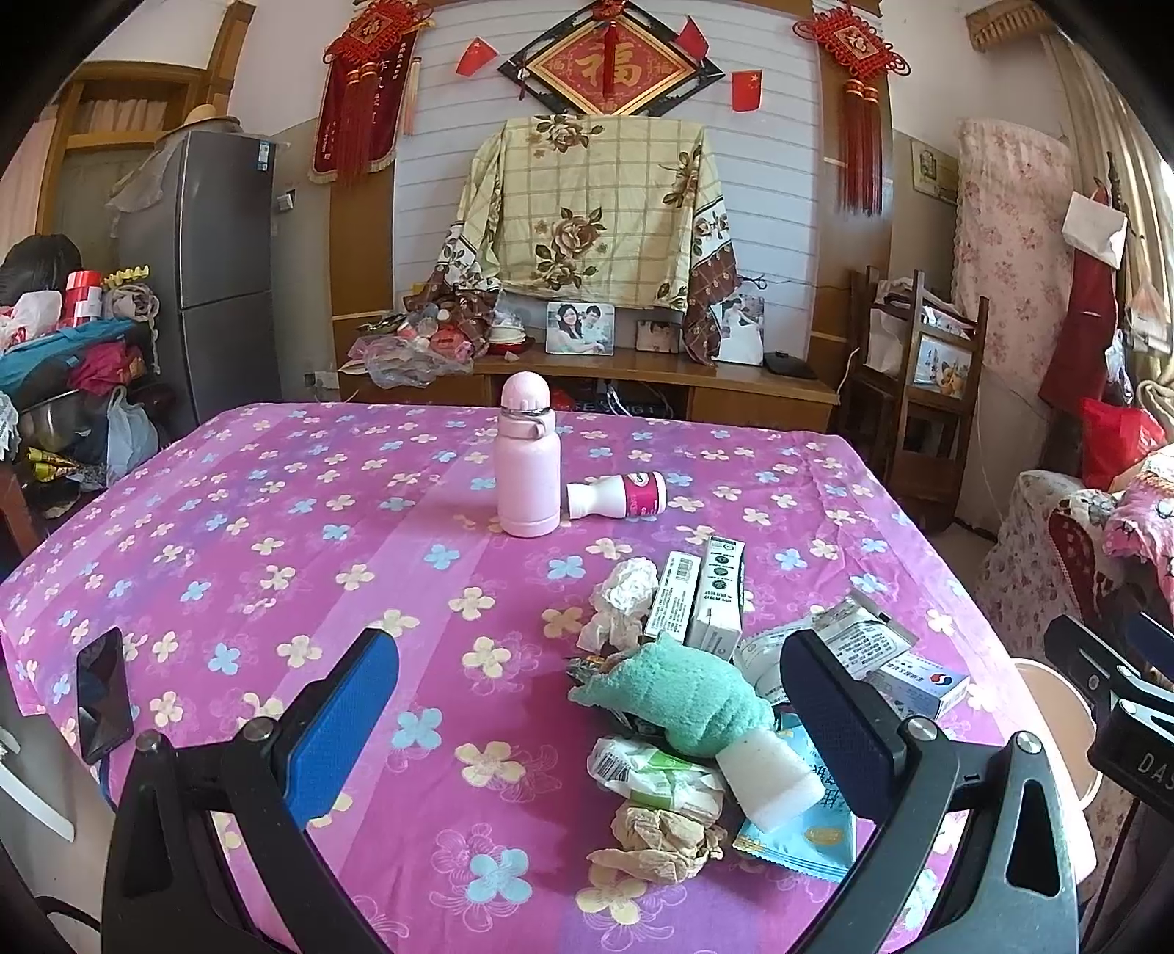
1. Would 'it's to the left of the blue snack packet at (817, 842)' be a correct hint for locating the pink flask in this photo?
Yes.
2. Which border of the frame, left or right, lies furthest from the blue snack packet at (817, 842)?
Left.
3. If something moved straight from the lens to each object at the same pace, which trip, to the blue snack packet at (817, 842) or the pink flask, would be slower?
The pink flask.
